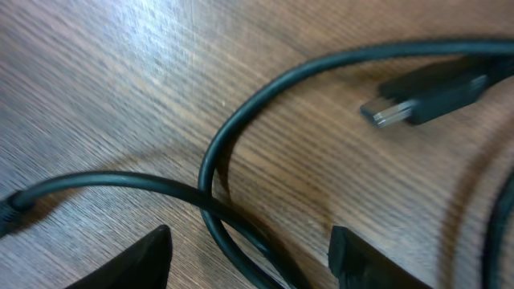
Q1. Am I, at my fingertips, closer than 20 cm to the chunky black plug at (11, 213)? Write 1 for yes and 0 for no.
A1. 1

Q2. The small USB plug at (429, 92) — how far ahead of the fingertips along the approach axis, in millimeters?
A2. Along where the gripper points, the separation between its tips and the small USB plug at (429, 92) is 19 mm.

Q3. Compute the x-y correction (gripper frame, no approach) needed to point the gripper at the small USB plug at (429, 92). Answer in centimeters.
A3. Aligning the claw with the small USB plug at (429, 92) in the tool frame takes 6.2 cm to the right and 5.0 cm up.

